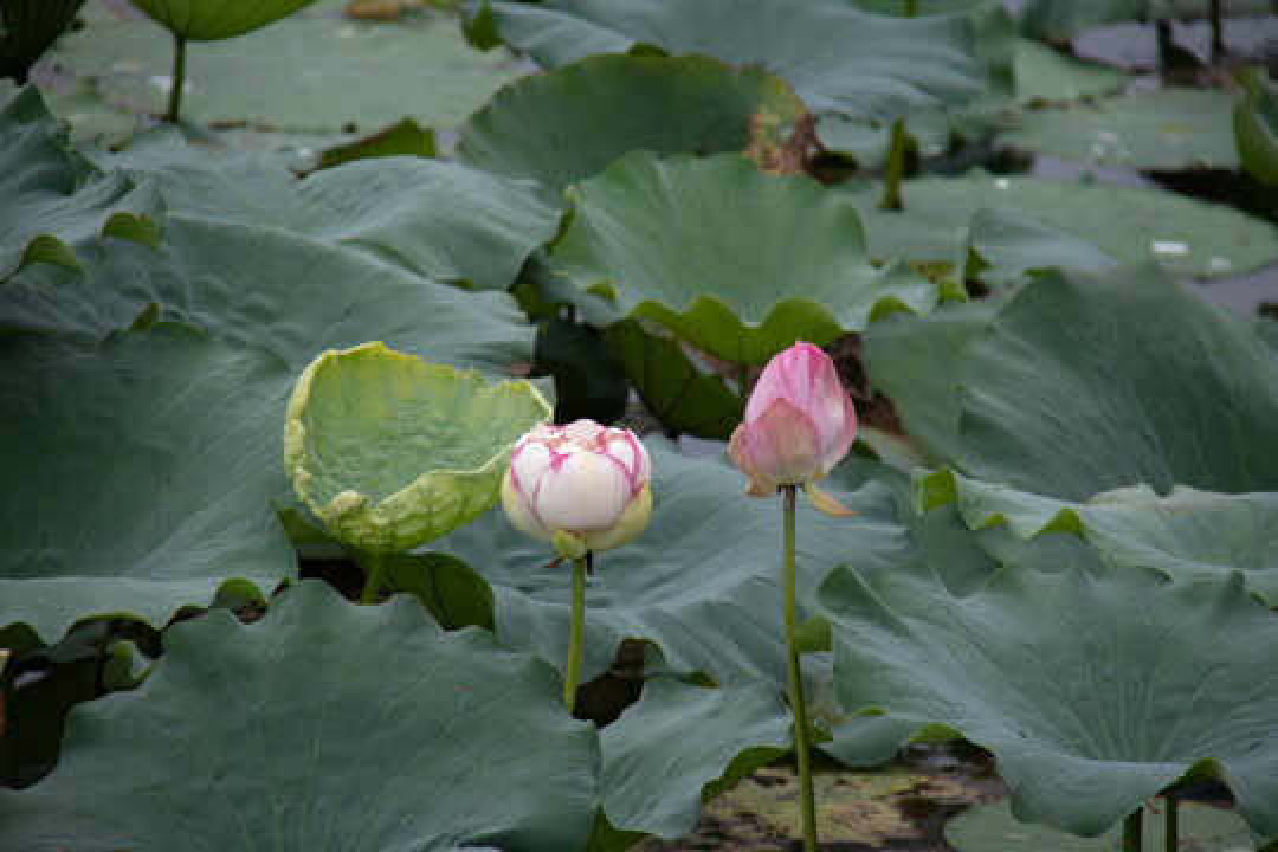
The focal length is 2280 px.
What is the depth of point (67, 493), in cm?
176.6
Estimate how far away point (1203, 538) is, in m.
1.87
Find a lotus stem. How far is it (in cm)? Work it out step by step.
Pixel: (576, 635)
Opposite edges: (569, 711), (581, 557)
Span in pixels = √((581 − 569)² + (711 − 557)²) = 154 px
True span ≈ 10.7 cm
Depth = focal length × true span / span in pixels = 2280 × 10.7 / 154 = 158.4 cm
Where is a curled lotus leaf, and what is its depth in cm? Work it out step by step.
Pixel: (401, 443)
Opposite edges: (285, 455), (547, 420)
Span in pixels = √((547 − 285)² + (455 − 420)²) = 264 px
True span ≈ 20.1 cm
Depth = focal length × true span / span in pixels = 2280 × 20.1 / 264 = 173.6 cm
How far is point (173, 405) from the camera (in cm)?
181.5
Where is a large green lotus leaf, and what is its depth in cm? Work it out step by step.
Pixel: (685, 573)
Opposite edges: (495, 597), (912, 545)
Span in pixels = √((912 − 495)² + (597 − 545)²) = 420 px
True span ≈ 34.1 cm
Depth = focal length × true span / span in pixels = 2280 × 34.1 / 420 = 185.1 cm
